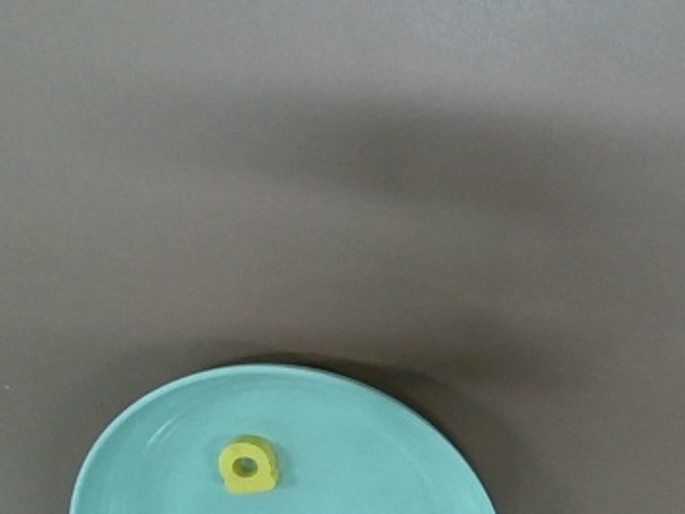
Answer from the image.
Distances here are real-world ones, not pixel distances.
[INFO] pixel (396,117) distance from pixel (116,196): 0.12 metres
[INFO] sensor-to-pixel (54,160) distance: 0.32 metres
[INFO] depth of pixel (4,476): 0.37 metres
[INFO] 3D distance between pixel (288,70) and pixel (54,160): 0.11 metres
